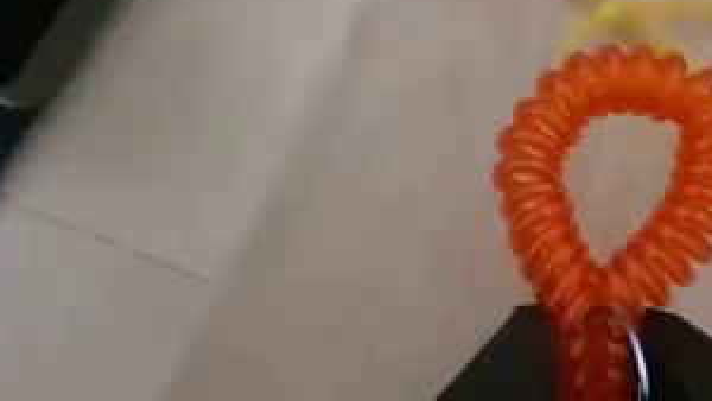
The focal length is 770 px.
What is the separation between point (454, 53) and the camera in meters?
0.141

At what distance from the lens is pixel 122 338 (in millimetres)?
134

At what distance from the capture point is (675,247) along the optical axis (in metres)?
0.096

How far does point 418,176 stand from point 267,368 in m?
0.040

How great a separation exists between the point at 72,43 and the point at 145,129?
0.064 ft

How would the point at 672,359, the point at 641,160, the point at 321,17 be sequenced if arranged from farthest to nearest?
1. the point at 321,17
2. the point at 641,160
3. the point at 672,359

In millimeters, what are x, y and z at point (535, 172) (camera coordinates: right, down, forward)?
(24, -4, 101)

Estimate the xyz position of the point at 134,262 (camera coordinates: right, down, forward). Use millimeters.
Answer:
(-36, 10, 138)

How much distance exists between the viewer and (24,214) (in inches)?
5.67

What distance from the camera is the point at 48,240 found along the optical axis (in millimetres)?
142

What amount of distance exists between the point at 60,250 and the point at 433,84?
0.069 metres

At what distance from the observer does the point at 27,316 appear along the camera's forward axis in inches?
5.43

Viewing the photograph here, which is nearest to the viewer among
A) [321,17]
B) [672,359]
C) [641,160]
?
[672,359]

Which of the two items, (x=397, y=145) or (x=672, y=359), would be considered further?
(x=397, y=145)

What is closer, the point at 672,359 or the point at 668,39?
the point at 672,359

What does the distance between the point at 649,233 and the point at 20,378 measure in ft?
0.333

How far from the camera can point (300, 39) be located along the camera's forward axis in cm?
14.7

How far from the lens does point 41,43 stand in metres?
0.141

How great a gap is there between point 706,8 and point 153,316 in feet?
0.369

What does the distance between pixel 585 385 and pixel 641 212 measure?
0.045 metres

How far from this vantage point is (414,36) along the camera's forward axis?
0.143m

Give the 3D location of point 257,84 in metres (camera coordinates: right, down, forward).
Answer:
(-0.017, -0.021, 0.145)

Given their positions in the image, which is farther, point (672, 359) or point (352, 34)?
point (352, 34)
